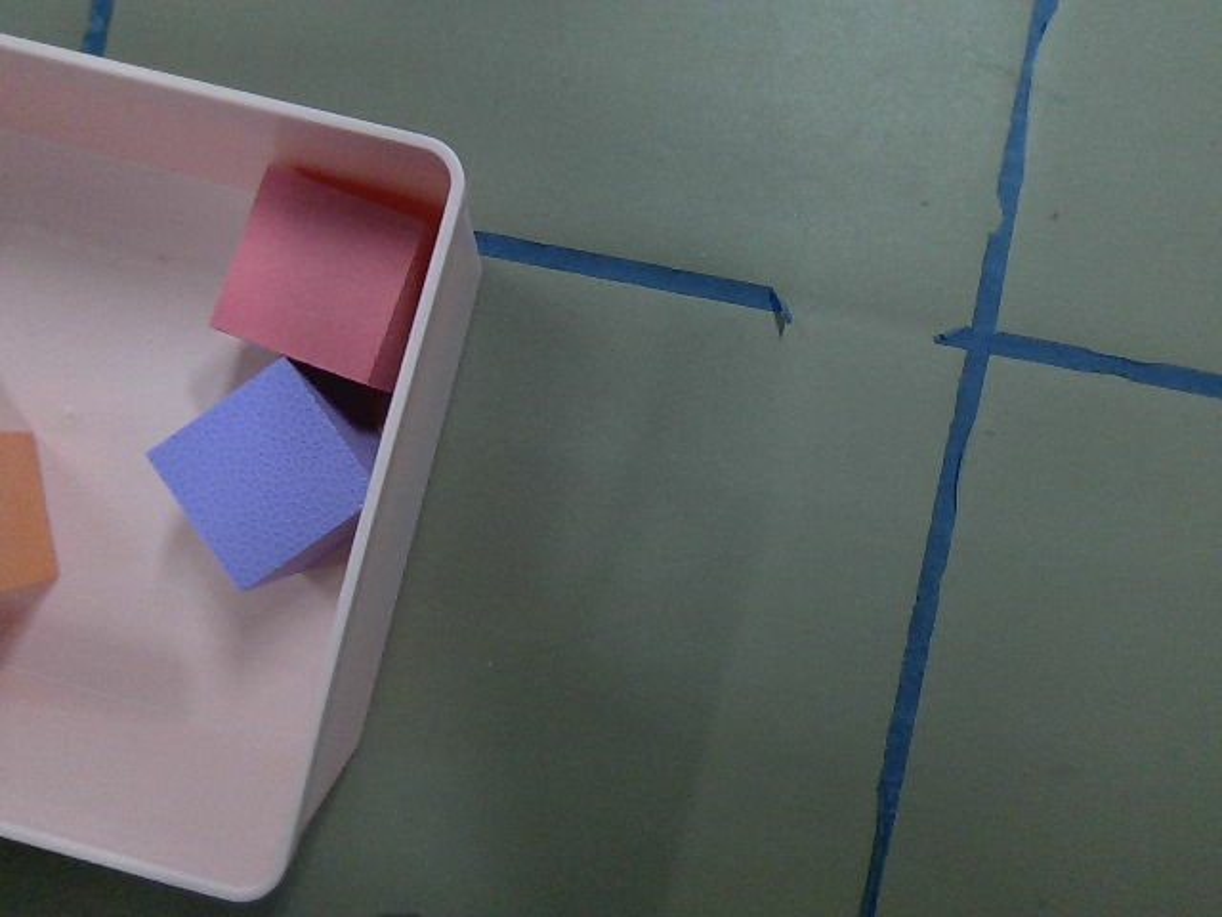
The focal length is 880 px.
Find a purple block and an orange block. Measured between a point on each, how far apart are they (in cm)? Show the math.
Purple block: pixel (270, 469), depth ≈ 31.3 cm
Orange block: pixel (27, 553), depth ≈ 35.9 cm
Gap in the image plane ≈ 12.2 cm
Depth gap = 35.9 − 31.3 = 4.6 cm
Straight-line distance = √(gap in the image plane² + depth gap²) = √(12.2² + 4.6²) = 13.0 cm
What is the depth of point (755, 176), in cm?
37.3
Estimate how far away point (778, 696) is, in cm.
36.9
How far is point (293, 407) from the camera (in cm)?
31.3
